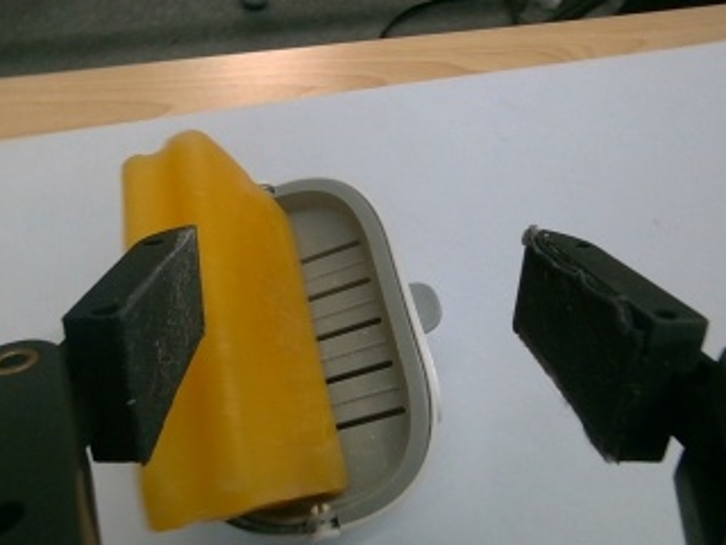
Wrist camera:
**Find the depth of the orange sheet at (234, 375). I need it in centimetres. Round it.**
12 cm.

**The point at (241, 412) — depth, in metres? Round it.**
0.13 m.

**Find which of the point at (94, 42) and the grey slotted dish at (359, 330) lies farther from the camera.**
The point at (94, 42).

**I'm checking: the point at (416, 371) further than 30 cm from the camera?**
No.

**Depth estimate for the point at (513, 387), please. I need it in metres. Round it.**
0.23 m.

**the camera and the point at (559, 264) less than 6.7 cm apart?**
No.

